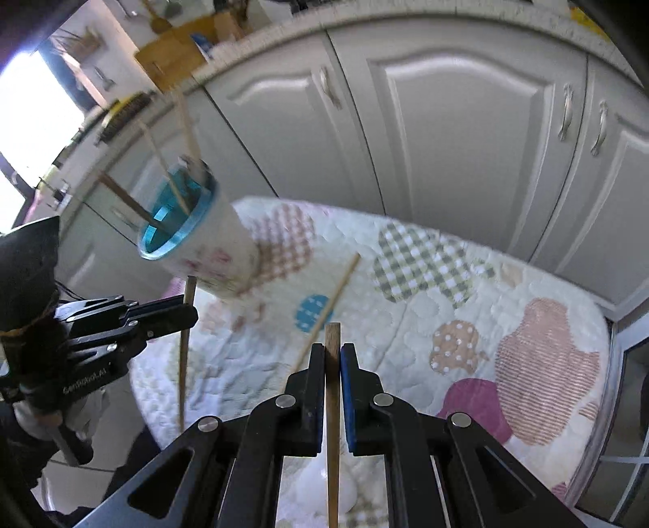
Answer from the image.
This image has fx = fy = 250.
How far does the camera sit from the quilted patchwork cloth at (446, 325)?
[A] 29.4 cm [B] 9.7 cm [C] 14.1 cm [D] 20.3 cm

[D] 20.3 cm

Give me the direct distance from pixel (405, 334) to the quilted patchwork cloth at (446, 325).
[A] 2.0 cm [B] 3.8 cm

[B] 3.8 cm

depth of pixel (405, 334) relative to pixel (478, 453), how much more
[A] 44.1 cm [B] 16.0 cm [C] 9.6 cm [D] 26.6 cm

[B] 16.0 cm

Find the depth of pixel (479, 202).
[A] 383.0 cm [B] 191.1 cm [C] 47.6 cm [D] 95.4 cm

[C] 47.6 cm

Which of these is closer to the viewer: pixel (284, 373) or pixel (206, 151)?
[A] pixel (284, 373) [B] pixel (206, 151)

[A] pixel (284, 373)

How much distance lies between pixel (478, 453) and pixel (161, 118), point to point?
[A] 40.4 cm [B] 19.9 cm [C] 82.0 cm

[C] 82.0 cm

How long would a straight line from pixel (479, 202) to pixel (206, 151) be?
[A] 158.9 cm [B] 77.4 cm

[B] 77.4 cm

